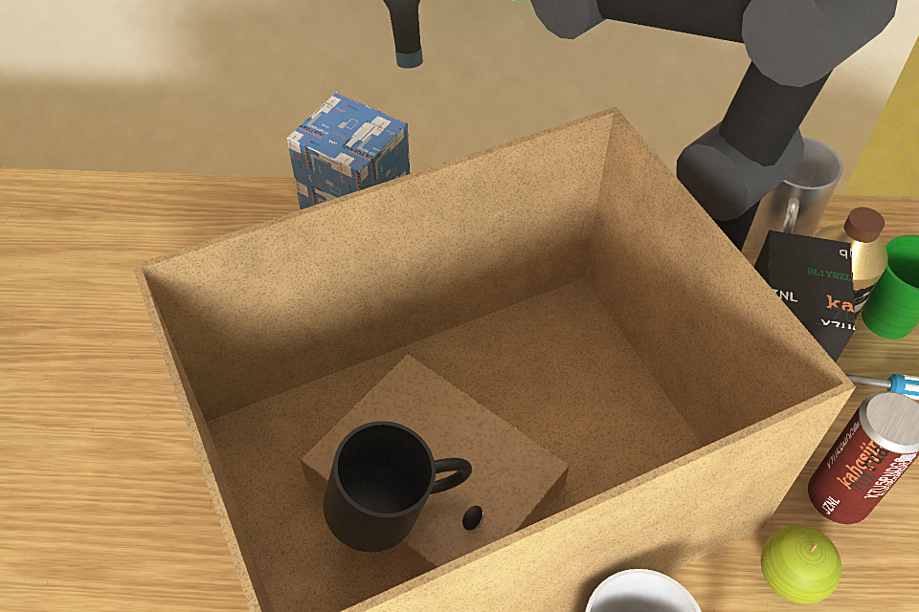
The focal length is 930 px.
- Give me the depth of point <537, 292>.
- about 91.8cm
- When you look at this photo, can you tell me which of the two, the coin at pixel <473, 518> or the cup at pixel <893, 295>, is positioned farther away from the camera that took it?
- the cup
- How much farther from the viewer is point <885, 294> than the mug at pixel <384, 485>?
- about 11.5cm
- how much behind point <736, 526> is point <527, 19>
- about 47.1cm
